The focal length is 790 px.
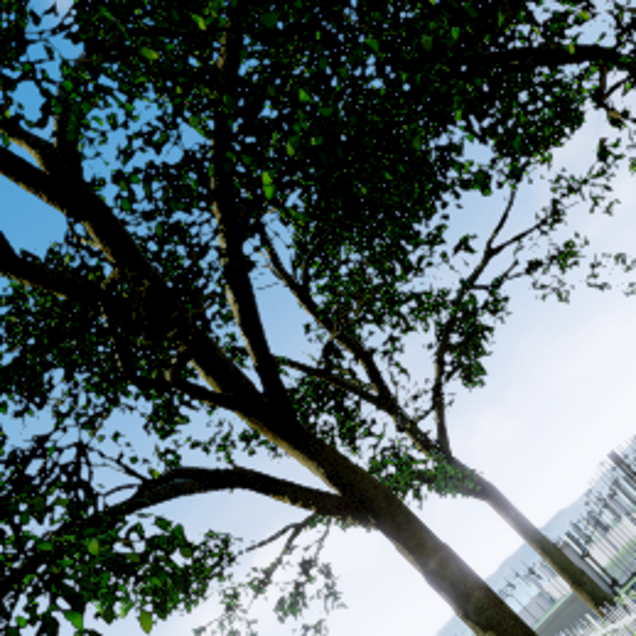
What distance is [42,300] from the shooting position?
8858mm

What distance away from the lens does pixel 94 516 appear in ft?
17.3

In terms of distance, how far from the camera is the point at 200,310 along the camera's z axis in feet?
19.7

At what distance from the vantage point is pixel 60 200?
745 cm

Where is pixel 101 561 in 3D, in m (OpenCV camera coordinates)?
(-1.11, 1.33, 4.30)

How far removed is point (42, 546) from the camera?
369cm

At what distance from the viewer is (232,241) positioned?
6.06 meters

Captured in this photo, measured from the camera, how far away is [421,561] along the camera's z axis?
20.9 ft

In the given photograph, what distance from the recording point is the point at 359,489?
22.0ft

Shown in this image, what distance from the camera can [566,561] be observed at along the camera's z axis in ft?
59.8

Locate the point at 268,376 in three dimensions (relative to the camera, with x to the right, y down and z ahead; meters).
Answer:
(-0.36, 0.56, 6.88)
